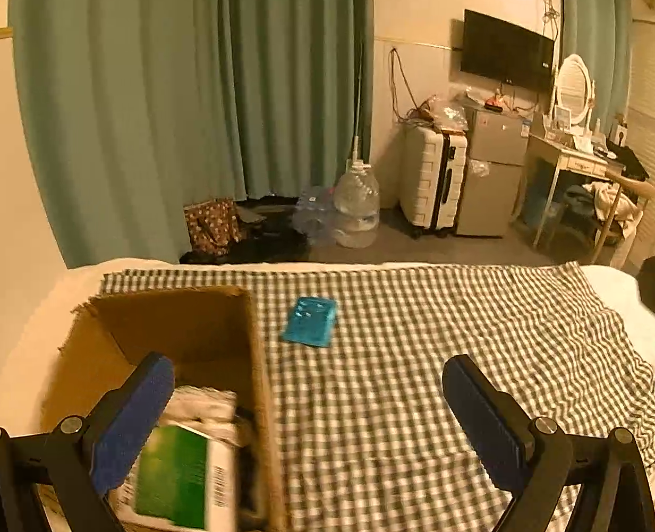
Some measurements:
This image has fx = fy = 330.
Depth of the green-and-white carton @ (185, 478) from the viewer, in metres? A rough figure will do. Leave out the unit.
0.19
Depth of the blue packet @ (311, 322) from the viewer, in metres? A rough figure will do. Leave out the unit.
0.50
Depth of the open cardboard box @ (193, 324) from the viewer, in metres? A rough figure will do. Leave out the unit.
0.38
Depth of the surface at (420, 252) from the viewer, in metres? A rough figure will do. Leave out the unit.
1.75
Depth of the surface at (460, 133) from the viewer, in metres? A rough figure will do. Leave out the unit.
1.54
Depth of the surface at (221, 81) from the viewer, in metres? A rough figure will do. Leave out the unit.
1.65
